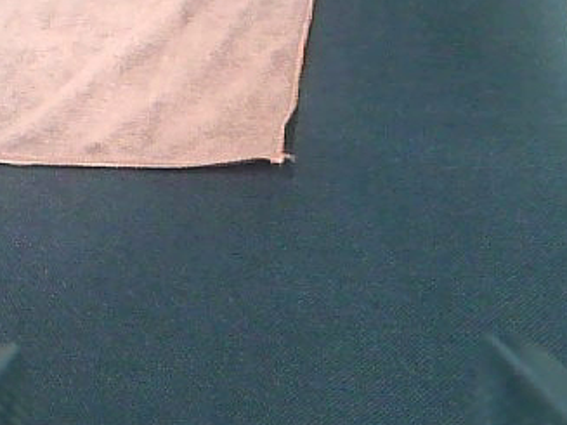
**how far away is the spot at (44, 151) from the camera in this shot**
It's about 47.2 cm away.

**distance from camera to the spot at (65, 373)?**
It's roughly 39.3 cm from the lens.

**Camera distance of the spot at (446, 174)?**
Somewhere near 45.8 cm.

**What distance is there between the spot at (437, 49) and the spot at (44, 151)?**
About 23.5 cm.

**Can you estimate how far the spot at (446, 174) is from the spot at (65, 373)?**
~21.6 cm

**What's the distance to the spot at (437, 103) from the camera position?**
I'd estimate 48.8 cm.

